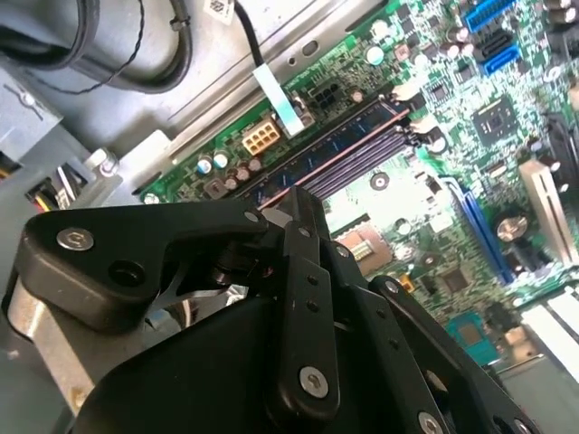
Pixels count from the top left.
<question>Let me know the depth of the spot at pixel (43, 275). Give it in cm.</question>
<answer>Relative to the camera, the spot at pixel (43, 275) sits at a depth of 6.3 cm.</answer>
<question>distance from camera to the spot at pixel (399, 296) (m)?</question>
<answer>The spot at pixel (399, 296) has a depth from the camera of 0.112 m.</answer>
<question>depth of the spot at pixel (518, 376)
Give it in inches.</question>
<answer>The spot at pixel (518, 376) appears at a camera distance of 9.8 in.</answer>
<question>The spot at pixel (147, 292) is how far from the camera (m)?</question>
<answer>In this image, the depth of the spot at pixel (147, 292) is roughly 0.067 m.</answer>
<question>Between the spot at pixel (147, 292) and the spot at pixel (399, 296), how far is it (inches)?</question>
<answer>The actual distance between the spot at pixel (399, 296) and the spot at pixel (147, 292) is close to 3.0 in.</answer>
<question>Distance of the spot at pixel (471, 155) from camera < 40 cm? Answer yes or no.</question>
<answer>yes</answer>
